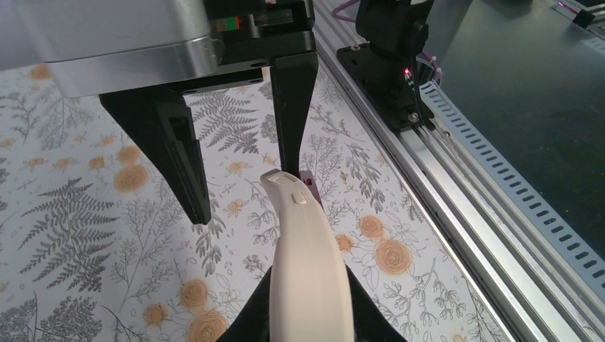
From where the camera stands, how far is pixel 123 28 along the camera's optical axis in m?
0.073

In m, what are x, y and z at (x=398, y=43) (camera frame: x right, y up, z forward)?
(0.118, 0.158, 0.383)

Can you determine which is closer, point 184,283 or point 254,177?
point 184,283

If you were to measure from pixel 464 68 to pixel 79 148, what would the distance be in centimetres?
60.7

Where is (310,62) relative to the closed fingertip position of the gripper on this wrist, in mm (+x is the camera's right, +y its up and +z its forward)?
(1, 83, 43)

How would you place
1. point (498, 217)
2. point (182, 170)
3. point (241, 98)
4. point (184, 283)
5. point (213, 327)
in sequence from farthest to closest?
point (241, 98), point (498, 217), point (184, 283), point (213, 327), point (182, 170)

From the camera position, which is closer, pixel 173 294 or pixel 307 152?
pixel 173 294

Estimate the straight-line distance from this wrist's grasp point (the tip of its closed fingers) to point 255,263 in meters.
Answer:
0.249

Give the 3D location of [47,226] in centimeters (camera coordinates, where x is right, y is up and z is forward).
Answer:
(-29.1, -6.4, 34.7)

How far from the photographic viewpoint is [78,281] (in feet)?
1.029

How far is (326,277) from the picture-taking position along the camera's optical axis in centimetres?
7.0

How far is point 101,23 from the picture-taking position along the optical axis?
0.238 feet

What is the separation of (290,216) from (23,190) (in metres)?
0.443

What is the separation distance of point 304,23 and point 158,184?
1.038 feet

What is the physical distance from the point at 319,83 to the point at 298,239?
0.451m

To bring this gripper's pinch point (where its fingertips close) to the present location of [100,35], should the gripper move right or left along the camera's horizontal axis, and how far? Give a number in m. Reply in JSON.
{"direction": "left", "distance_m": 0.051}

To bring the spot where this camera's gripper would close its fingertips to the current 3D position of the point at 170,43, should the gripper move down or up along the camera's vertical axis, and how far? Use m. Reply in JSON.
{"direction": "up", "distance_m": 0.066}

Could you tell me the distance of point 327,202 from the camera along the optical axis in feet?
1.230

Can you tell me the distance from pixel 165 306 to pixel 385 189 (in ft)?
0.908

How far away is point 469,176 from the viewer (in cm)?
39.7

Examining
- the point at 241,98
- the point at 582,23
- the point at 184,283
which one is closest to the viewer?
the point at 184,283

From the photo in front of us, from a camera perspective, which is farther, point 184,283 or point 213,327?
point 184,283

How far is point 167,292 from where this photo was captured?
0.310m

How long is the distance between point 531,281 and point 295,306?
365 mm

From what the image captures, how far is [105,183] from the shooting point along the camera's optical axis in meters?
0.382

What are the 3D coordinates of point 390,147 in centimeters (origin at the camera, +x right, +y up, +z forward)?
(12.0, 3.2, 42.7)

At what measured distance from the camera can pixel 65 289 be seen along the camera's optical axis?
0.309 metres
